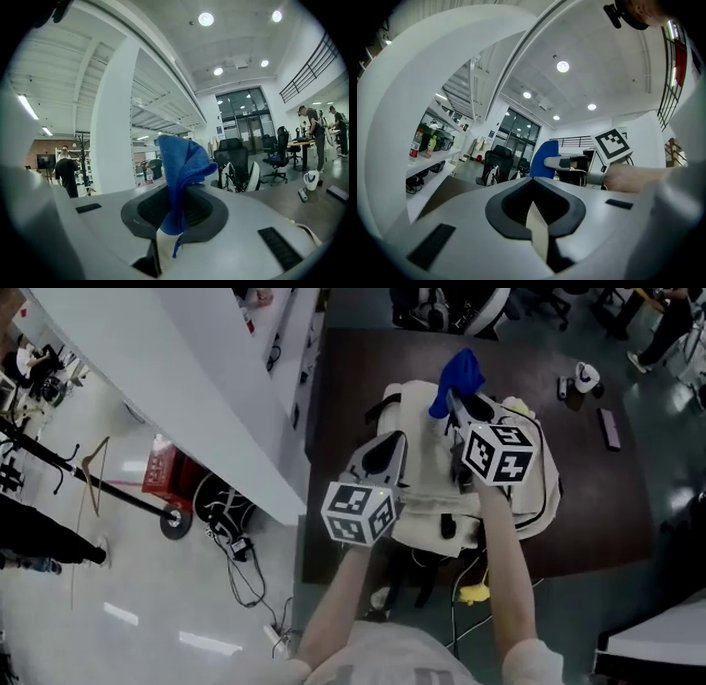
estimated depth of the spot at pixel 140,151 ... 668mm.
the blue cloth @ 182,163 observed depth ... 93mm.
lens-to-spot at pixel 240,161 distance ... 969mm.
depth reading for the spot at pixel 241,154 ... 982mm.
